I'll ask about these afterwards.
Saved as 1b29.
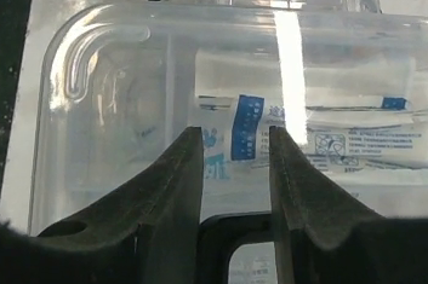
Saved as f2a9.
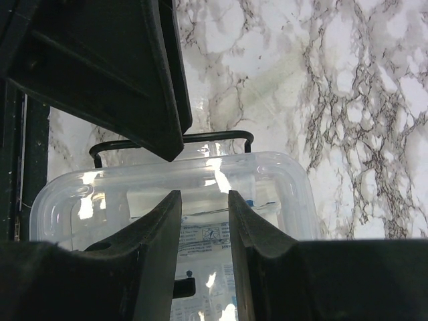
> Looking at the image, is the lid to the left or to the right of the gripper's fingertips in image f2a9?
left
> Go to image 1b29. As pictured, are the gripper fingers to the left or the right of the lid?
left
